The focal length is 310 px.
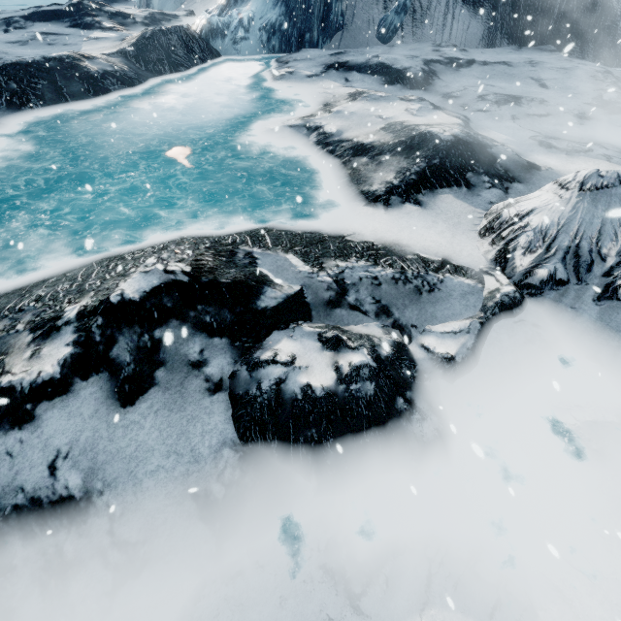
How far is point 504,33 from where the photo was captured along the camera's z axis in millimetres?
16969

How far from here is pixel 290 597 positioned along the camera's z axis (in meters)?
2.54

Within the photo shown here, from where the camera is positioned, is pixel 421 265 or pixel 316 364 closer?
pixel 316 364

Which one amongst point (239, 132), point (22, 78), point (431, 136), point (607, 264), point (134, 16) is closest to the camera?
point (607, 264)

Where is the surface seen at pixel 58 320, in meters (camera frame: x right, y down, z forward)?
(-2.80, 0.11, 3.45)

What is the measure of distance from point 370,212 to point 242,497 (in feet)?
17.7

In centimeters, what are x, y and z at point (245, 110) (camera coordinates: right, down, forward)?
(-232, -720, 1116)

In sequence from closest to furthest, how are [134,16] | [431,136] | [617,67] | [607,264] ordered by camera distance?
[607,264] < [431,136] < [617,67] < [134,16]

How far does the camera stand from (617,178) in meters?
5.02

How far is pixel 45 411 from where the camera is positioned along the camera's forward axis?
3.02m

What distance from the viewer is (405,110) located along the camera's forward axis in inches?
369

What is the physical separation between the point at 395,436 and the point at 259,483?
4.92 feet

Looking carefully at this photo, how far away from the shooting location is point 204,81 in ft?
44.9

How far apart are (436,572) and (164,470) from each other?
8.66 feet

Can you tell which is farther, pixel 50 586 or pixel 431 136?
pixel 431 136

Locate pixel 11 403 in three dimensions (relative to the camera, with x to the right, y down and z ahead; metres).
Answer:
(-2.94, 0.91, 3.04)

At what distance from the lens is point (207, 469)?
3.05 metres

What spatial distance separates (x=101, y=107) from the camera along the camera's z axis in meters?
10.6

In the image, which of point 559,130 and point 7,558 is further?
point 559,130

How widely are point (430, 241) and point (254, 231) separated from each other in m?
3.19

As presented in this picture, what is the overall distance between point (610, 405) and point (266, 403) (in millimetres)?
4184

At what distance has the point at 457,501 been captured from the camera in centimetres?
316

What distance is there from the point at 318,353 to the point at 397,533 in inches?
74.2
